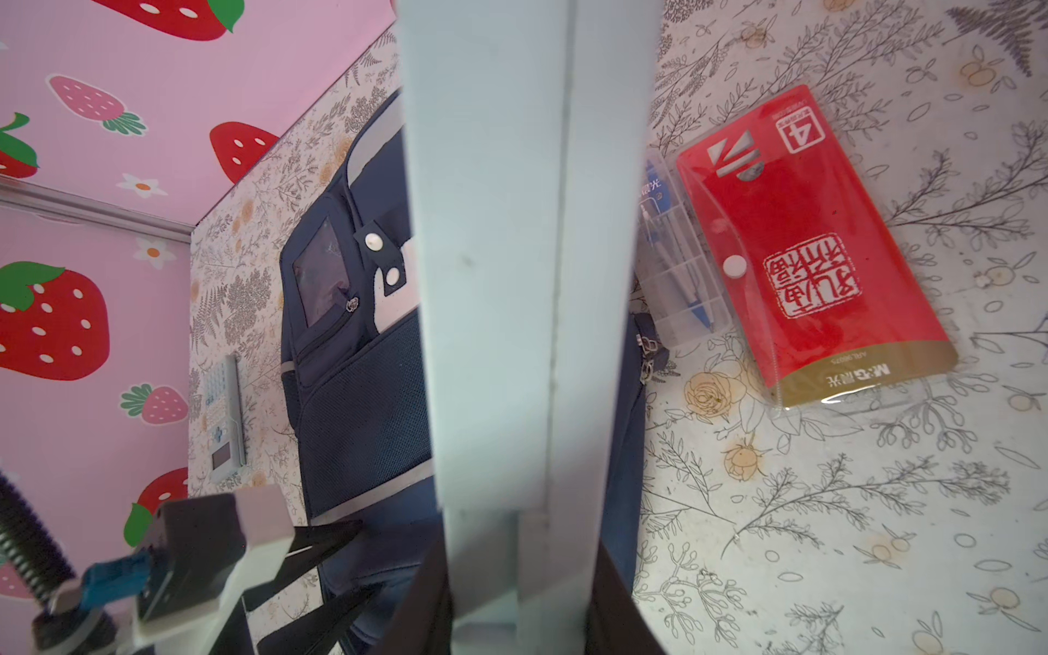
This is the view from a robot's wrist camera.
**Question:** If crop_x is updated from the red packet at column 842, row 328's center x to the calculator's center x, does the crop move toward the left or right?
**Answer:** left

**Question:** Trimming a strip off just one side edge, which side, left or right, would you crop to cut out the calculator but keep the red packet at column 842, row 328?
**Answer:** left

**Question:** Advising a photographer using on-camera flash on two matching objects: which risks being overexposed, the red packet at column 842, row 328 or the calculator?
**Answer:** the red packet

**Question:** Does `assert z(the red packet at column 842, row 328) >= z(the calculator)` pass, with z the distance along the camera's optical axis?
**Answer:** no

